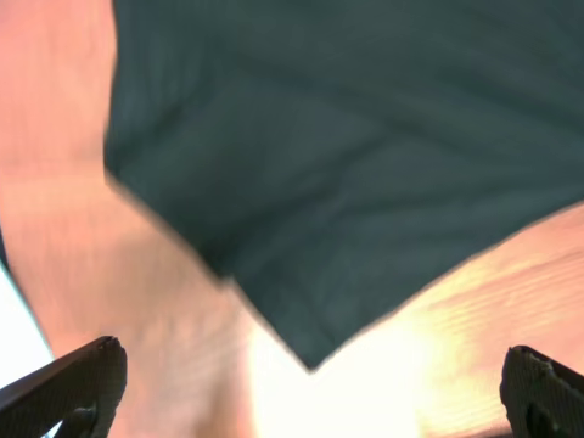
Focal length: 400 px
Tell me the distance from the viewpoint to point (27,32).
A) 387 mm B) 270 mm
A
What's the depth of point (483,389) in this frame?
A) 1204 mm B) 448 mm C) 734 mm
B
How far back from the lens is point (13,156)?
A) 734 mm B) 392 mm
B
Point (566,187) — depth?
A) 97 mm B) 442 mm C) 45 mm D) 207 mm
B
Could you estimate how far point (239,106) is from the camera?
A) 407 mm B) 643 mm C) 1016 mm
A
